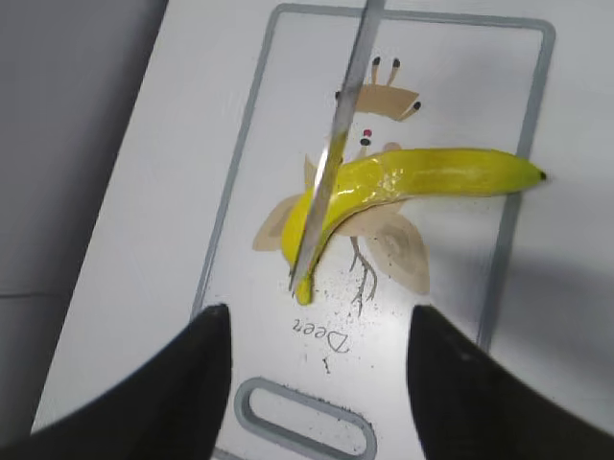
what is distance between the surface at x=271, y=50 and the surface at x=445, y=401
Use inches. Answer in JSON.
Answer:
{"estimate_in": 14}
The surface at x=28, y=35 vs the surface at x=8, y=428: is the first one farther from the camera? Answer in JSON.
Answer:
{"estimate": false}
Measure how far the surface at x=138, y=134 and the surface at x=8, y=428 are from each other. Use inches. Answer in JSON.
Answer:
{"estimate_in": 12}
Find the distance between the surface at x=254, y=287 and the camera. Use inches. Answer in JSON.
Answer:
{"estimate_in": 15}
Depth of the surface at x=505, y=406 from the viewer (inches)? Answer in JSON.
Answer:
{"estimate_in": 3}
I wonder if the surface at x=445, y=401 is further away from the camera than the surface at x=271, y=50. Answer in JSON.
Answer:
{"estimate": false}
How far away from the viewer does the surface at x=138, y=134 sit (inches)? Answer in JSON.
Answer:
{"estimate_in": 17}
